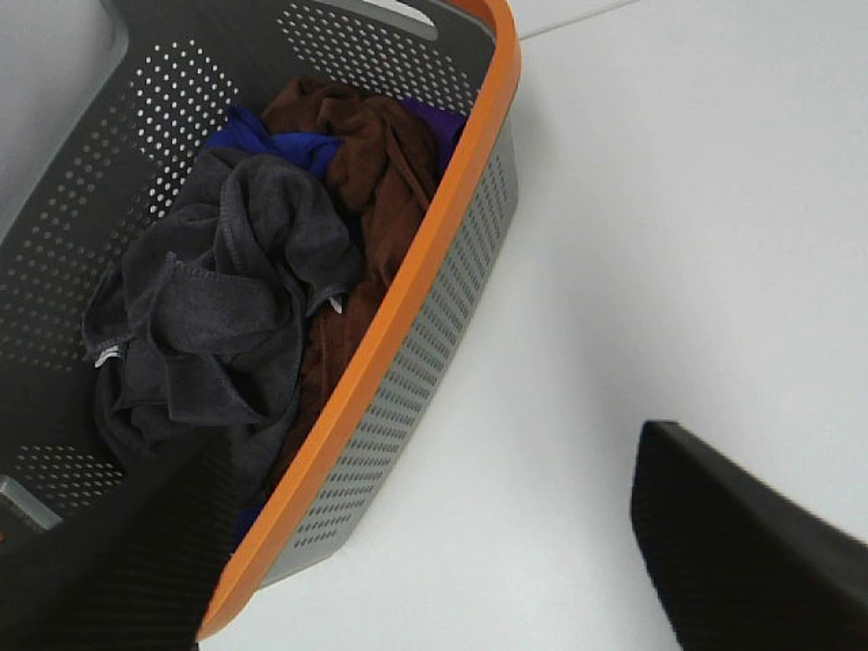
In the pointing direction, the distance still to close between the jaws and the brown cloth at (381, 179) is 0.368 metres.
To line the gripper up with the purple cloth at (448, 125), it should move 0.018 metres to the right and 0.016 metres up.
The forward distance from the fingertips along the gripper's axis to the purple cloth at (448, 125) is 0.390 metres.
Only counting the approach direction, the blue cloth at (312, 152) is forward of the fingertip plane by 0.385 metres.
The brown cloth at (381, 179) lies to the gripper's left.
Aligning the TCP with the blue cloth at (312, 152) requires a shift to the left.
